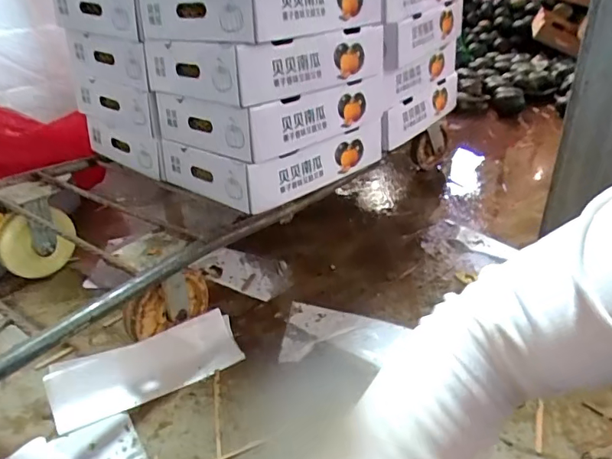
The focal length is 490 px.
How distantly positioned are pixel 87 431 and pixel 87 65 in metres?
0.695

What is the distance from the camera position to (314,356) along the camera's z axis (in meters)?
0.727

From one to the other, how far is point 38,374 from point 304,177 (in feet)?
1.655

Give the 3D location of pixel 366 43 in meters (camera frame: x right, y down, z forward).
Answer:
(0.104, -0.323, 0.851)

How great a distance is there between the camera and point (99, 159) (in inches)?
40.45

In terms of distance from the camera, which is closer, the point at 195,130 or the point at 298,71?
the point at 298,71

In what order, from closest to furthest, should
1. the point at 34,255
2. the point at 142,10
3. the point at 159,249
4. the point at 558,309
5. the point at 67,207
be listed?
1. the point at 558,309
2. the point at 159,249
3. the point at 142,10
4. the point at 34,255
5. the point at 67,207

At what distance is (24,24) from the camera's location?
169.0cm

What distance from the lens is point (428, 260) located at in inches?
37.20

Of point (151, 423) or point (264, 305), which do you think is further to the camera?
point (264, 305)

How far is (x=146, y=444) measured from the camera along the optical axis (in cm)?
61.3

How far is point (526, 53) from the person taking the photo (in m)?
2.231

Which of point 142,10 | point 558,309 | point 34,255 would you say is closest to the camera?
point 558,309

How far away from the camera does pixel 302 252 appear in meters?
0.965

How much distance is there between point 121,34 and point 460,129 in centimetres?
114.9

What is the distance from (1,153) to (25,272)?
421mm

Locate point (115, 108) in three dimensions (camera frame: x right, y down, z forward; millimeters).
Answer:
(-377, -240, 967)

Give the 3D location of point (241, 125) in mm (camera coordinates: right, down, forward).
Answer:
(-95, -154, 720)

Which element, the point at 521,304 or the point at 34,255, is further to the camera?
the point at 34,255

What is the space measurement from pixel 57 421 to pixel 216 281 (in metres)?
0.348

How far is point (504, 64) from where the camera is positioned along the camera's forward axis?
7.089 ft

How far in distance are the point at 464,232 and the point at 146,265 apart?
66.0cm

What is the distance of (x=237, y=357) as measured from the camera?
732 millimetres
